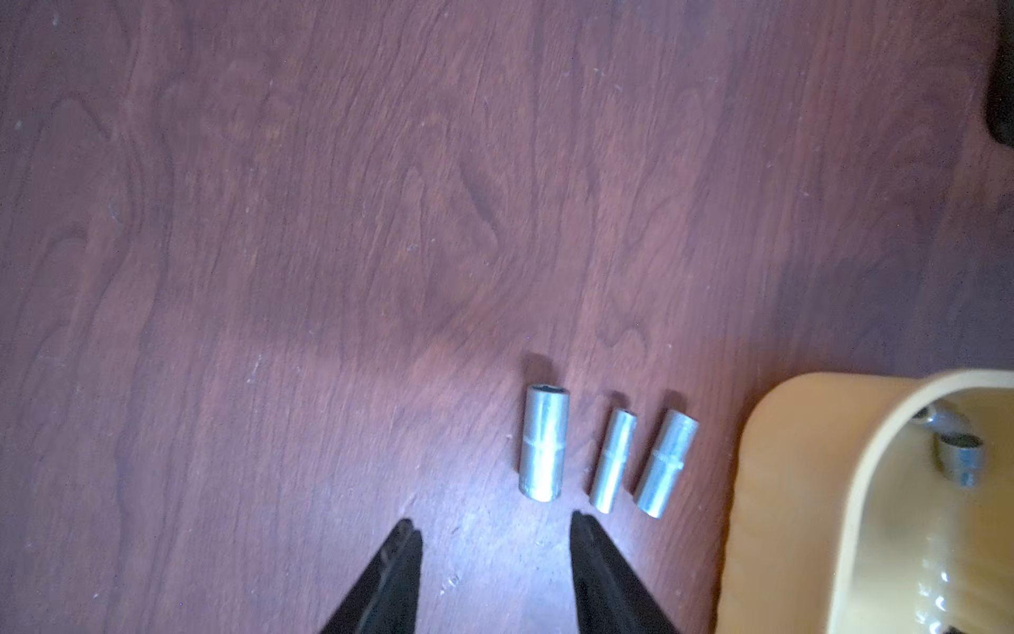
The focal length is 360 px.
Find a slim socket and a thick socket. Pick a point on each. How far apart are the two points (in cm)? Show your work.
Slim socket: at (621, 421), depth: about 17.0 cm
Thick socket: at (547, 401), depth: about 15.7 cm
Offset in the image plane: about 3.9 cm
Depth offset = 17.0 - 15.7 = 1.3 cm
Straight-line distance = sqrt(offset in the image plane^2 + depth offset^2) = sqrt(3.9^2 + 1.3^2) = 4.1 cm
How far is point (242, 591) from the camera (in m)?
0.164
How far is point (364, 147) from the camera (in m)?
0.160
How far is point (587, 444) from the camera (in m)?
0.179
